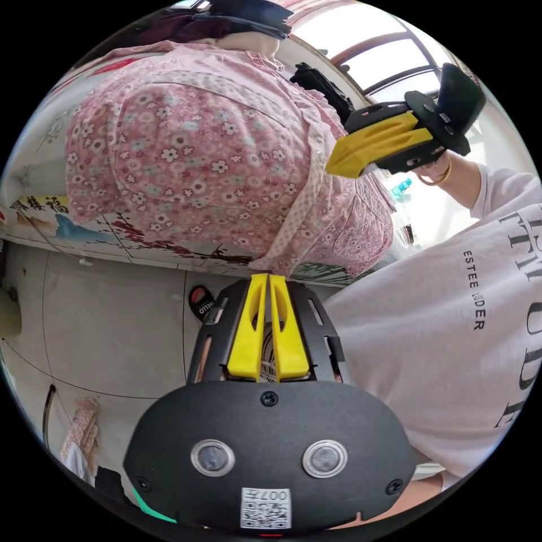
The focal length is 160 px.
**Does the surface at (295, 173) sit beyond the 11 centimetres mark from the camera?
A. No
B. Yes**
B. Yes

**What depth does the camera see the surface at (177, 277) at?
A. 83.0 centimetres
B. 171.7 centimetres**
A. 83.0 centimetres

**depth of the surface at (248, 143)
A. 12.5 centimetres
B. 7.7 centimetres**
A. 12.5 centimetres

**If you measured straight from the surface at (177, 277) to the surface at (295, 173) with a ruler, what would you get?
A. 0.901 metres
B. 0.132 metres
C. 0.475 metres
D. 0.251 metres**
A. 0.901 metres

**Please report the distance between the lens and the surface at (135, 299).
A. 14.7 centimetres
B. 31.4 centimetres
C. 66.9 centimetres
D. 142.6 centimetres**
C. 66.9 centimetres

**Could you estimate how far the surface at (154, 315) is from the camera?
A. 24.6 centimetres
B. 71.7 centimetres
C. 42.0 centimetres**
B. 71.7 centimetres

